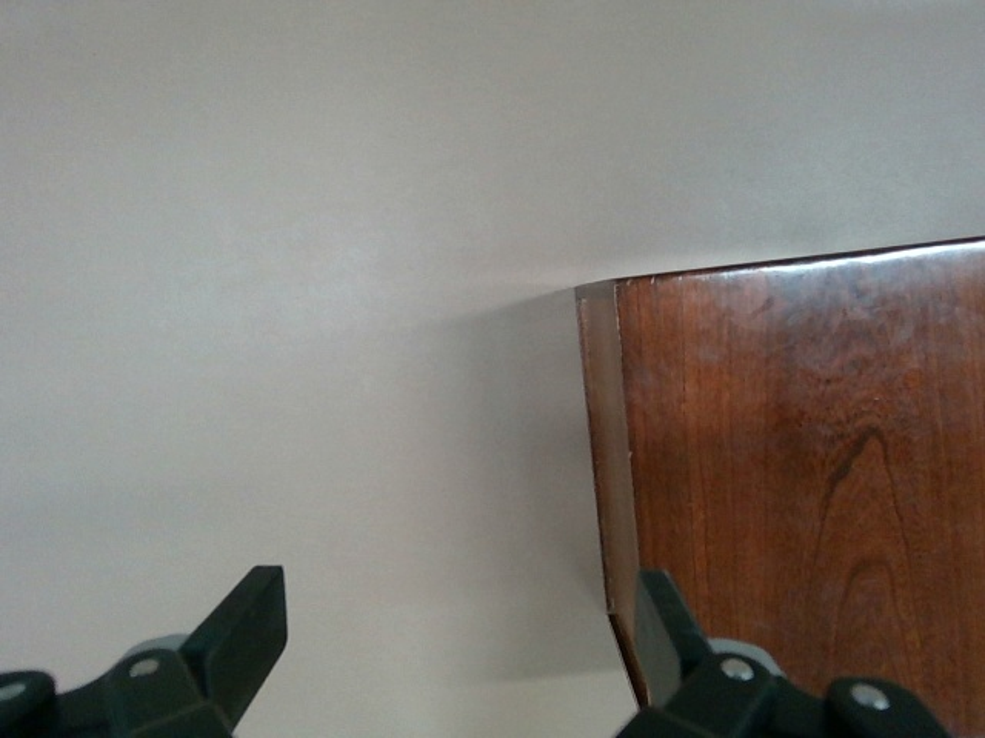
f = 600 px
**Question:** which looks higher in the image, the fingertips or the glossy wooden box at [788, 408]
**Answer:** the glossy wooden box at [788, 408]

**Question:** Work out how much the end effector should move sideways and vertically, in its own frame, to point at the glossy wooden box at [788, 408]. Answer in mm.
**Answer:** 198 millimeters to the right and 22 millimeters up

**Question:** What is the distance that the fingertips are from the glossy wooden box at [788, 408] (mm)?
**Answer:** ~299 millimeters

